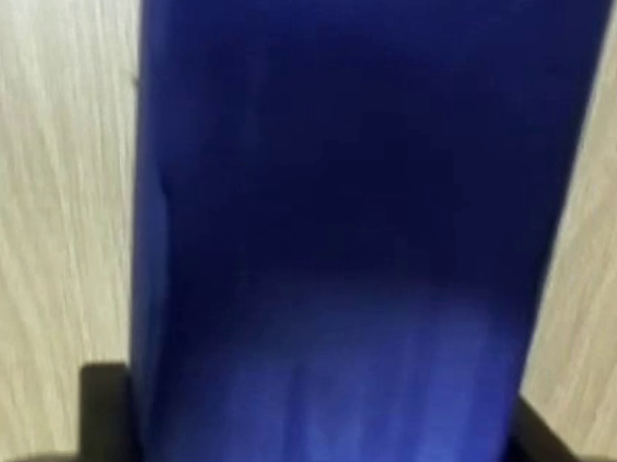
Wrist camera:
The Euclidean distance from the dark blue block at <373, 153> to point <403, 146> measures 0.3 cm.
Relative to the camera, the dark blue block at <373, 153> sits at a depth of 12.8 cm.
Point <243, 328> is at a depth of 13.4 cm.
